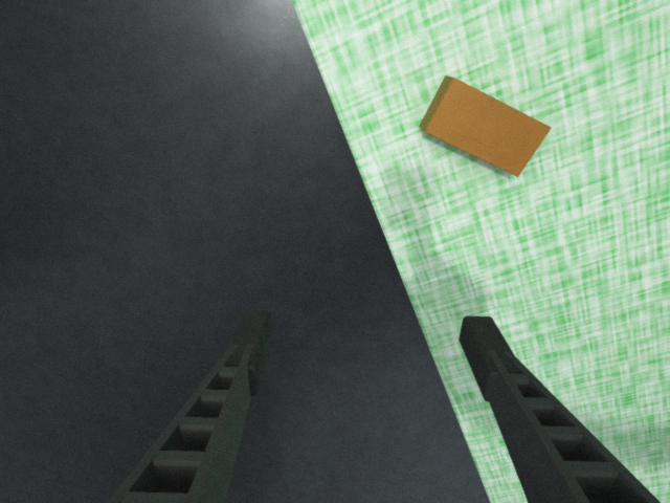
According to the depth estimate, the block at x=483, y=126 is 24.1cm from the camera.
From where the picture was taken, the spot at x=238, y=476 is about 170.3cm away.
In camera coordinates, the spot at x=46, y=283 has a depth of 126.1cm.
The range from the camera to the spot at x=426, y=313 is 33.6cm.
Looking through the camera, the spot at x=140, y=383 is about 145.7cm away.
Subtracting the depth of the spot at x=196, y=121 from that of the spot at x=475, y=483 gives 66.9cm.
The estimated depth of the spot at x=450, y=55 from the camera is 24.4cm.
